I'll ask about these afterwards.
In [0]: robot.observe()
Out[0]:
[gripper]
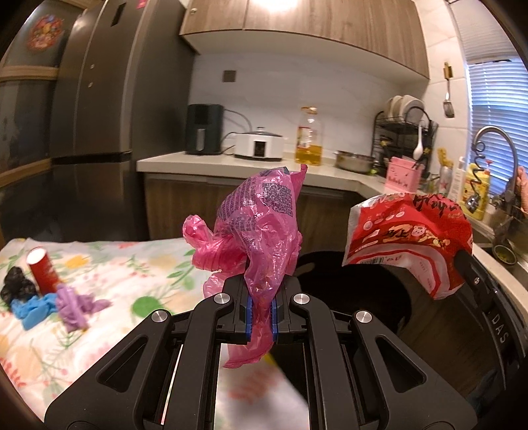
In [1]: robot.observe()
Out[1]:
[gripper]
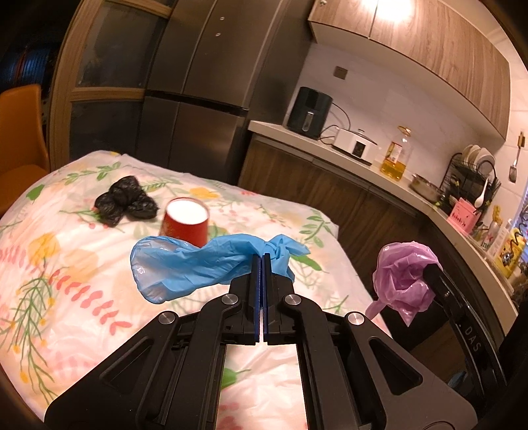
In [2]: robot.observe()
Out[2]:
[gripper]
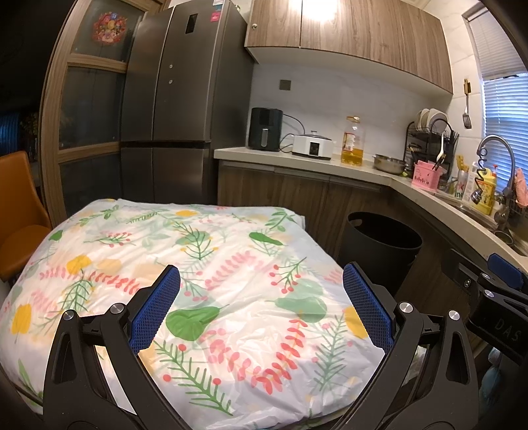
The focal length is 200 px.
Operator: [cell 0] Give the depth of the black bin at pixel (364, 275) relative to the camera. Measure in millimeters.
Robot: 359
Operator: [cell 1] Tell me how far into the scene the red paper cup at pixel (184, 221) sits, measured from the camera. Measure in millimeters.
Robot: 204
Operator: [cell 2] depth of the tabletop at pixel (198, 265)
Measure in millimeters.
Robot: 360
